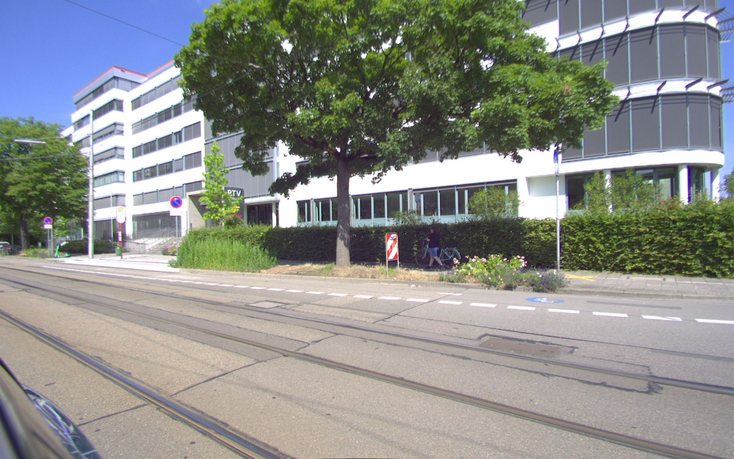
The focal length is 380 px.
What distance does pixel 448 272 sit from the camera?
39.9 feet

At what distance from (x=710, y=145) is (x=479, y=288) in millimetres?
15359

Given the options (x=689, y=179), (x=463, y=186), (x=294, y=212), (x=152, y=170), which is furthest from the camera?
(x=152, y=170)

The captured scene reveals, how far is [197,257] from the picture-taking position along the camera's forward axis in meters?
17.1

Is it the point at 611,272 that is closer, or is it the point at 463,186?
the point at 611,272

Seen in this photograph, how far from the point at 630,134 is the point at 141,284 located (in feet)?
68.8

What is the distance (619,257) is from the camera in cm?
1128

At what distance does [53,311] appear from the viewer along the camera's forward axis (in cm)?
780

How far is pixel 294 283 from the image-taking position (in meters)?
11.8

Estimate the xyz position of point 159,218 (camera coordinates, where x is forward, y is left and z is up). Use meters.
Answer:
(46.19, 24.41, 1.07)

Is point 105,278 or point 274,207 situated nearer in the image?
point 105,278

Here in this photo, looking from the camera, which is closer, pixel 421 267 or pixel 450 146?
pixel 450 146

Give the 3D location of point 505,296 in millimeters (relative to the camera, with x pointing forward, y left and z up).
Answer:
(8345, -3154, -1449)

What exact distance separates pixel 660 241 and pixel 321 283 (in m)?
9.64

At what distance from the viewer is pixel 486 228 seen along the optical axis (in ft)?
44.7

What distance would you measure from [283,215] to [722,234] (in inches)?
1091

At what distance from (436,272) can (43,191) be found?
112 ft

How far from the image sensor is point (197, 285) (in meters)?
11.5

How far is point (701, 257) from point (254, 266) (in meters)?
14.1

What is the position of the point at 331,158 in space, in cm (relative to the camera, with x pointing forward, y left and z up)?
(1437, 111, 256)

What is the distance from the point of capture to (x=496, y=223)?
44.1 feet

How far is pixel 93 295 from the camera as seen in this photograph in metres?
9.89

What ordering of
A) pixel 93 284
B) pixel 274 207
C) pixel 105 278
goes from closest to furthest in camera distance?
1. pixel 93 284
2. pixel 105 278
3. pixel 274 207
